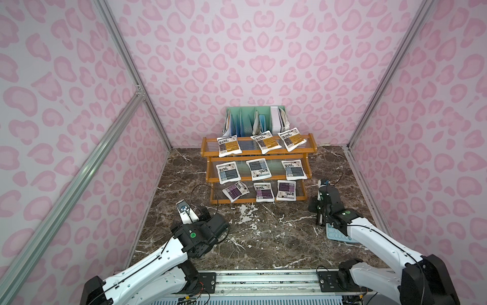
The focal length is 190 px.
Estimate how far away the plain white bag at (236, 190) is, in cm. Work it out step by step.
Endpoints: (227, 196), (246, 185)
True size ~ 11.4 cm
Apparent size = sqrt((246 - 227)**2 + (196 - 185)**2) = 22 px
Distance = focal length * true size / apparent size = 190 * 11.4 / 22 = 98.5 cm
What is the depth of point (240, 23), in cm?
78.2
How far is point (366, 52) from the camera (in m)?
0.85
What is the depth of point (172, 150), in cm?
126.0
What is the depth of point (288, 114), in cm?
110.4
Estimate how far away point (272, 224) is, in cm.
90.7
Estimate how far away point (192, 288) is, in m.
0.68
